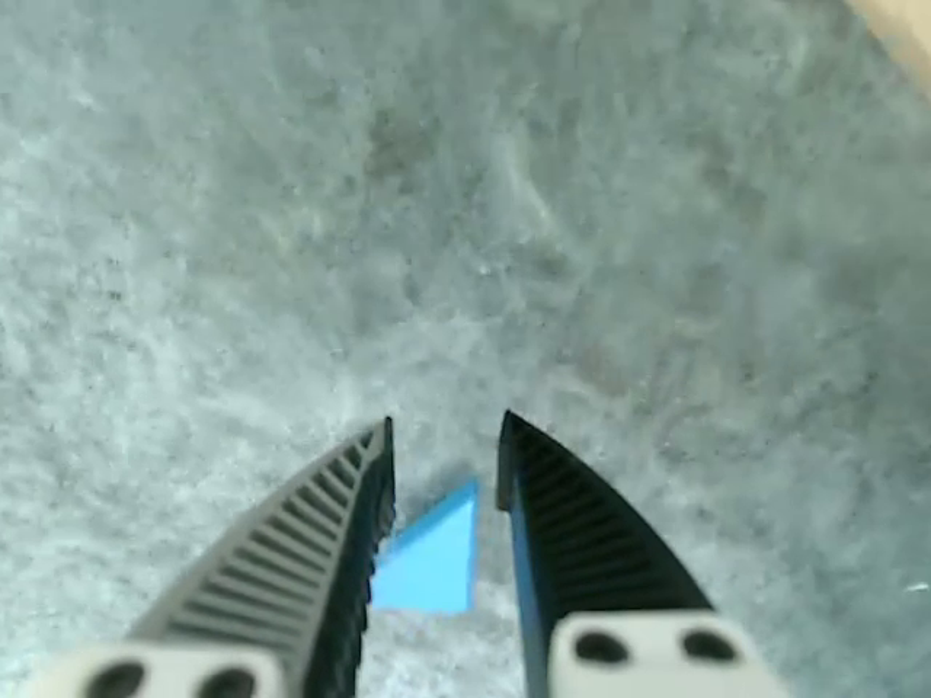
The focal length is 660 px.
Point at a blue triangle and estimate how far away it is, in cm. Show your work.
Location: (425, 573)
Edges: (388, 545), (474, 548)
Size in pixels = √((474 - 388)² + (548 - 545)²) = 86 px
True size ≈ 1.9 cm
Distance from the camera = focal length · true size / size in pixels = 660 · 1.9 / 86 = 14.6 cm
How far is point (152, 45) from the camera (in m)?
0.108
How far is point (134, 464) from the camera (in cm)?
14.4
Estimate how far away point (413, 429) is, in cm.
14.0
